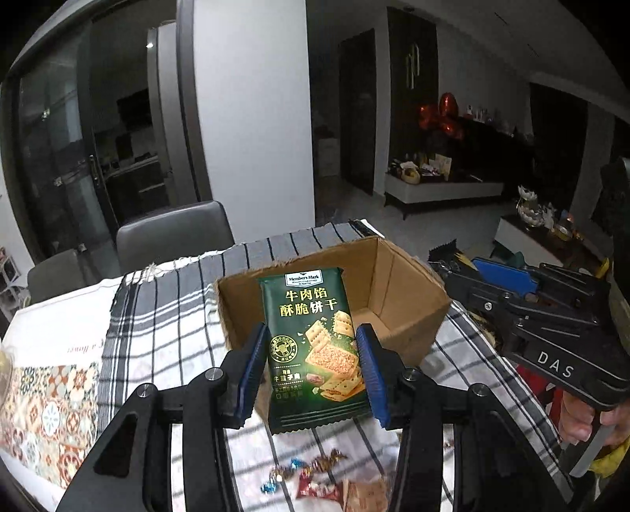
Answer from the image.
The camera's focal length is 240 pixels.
<question>Report the depth value at pixel (x=224, y=295).</question>
<answer>Measured from the camera, pixel (x=224, y=295) is 27.6 cm away.</answer>
<question>Is pixel (x=463, y=394) in front of pixel (x=352, y=449), as seen from the camera?</question>
<answer>yes</answer>
<question>In three-dimensional space, how far apart are pixel (x=371, y=246) and pixel (x=252, y=121)?</question>
<answer>From pixel (x=371, y=246) to pixel (x=252, y=121) it is 110.7 cm.</answer>
<question>Could you estimate how far pixel (x=371, y=246) is from the camera?</question>
<answer>The camera is separated from pixel (x=371, y=246) by 33.6 cm.</answer>
<question>Depth to pixel (x=312, y=166), please.</question>
<answer>The camera sees pixel (x=312, y=166) at a depth of 133.8 cm.</answer>
<question>What's the depth to pixel (x=252, y=121)?</question>
<answer>The distance from the camera to pixel (x=252, y=121) is 106.6 cm.</answer>
